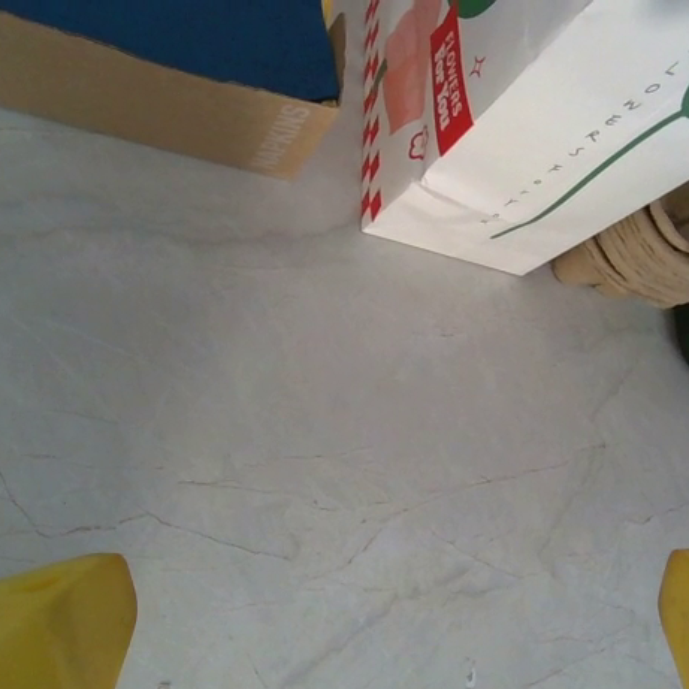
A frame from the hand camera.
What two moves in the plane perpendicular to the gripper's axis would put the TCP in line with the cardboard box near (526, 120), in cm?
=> right by 5.3, then up by 5.7
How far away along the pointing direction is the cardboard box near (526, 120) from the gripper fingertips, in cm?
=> 17.9
